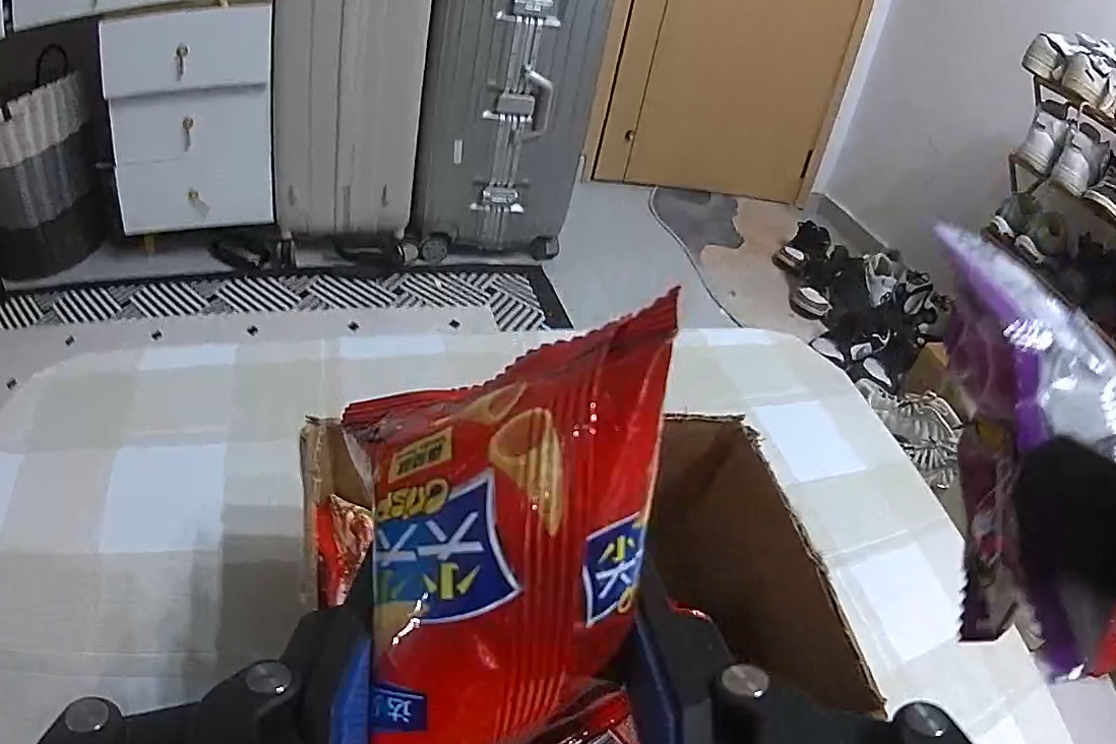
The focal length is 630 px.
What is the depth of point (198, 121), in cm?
133.7
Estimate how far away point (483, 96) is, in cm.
142.3
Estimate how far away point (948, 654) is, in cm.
40.0
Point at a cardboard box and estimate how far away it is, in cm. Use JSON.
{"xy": [732, 552], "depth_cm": 35.0}
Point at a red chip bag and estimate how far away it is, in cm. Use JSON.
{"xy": [512, 488], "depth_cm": 10.1}
